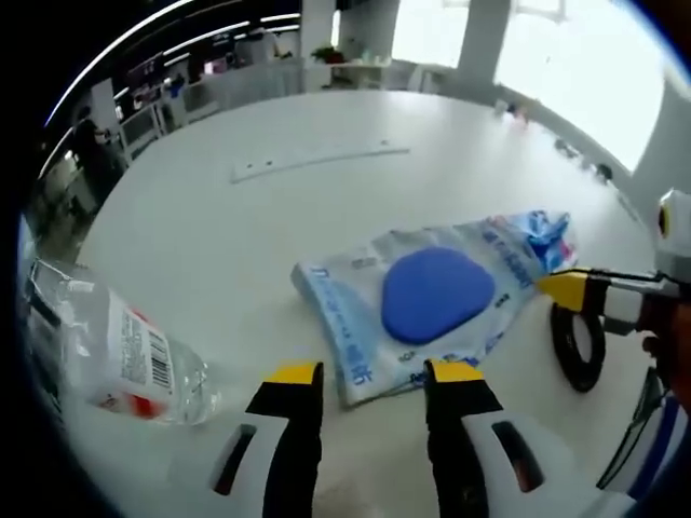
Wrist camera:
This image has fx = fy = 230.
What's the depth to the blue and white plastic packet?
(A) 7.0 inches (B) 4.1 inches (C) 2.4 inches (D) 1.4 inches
(A) 7.0 inches
